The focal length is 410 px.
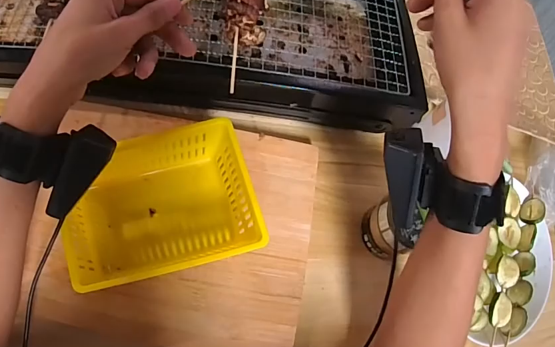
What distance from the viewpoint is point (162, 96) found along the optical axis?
1.351 feet

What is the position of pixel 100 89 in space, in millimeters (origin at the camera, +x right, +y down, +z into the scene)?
(-182, -89, 393)

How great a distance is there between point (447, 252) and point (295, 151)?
19.9 centimetres

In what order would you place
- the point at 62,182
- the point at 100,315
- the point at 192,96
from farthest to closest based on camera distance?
the point at 192,96, the point at 100,315, the point at 62,182

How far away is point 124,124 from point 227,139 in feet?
0.375

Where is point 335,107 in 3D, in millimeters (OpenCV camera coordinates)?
(67, -74, 460)

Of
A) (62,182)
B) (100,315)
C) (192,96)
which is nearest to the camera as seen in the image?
(62,182)

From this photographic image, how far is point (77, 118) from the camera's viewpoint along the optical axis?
37.0cm

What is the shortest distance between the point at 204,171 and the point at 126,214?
0.273ft

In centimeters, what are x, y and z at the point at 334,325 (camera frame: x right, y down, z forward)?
(6.0, 14.7, 38.1)

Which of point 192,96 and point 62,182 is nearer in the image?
point 62,182

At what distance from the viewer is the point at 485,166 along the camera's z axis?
231mm

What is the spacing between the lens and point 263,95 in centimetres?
43.9

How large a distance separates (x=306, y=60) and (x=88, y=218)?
0.962 ft

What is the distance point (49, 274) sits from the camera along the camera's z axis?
0.321 metres

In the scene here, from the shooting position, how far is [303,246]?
0.387m

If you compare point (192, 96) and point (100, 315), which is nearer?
point (100, 315)

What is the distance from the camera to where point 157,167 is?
1.191 ft

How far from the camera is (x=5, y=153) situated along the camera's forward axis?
0.221 m

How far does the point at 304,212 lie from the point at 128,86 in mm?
223

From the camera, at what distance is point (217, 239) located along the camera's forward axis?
14.37 inches

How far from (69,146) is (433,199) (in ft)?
0.823
